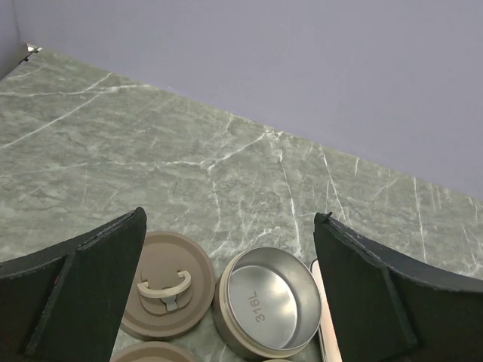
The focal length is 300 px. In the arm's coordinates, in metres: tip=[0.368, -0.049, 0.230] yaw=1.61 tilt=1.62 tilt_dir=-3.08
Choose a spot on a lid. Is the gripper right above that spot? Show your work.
Lid: at (171, 293)
Spot straight below the gripper: (162, 328)
Gap right in the picture ≈ 0.001 m
Gap up in the picture ≈ 0.028 m
Picture right, in the arm's axes = (cos(yaw), sin(yaw)) = (cos(1.61), sin(1.61)) = (-0.039, 0.999)
Picture up, in the arm's axes = (-sin(yaw), cos(yaw)) = (-0.999, -0.039)
Move = gap right · picture right + gap up · picture up = 0.001 · (-0.039, 0.999) + 0.028 · (-0.999, -0.039) = (-0.028, 0.000) m
New position = tip + move = (0.368, -0.049) + (-0.028, 0.000) = (0.340, -0.049) m
Length of the move = √((-0.028)² + 0.000²) = 0.028 m
Lined up (within 0.02 m)? 0.028 ≥ 0.02, so no
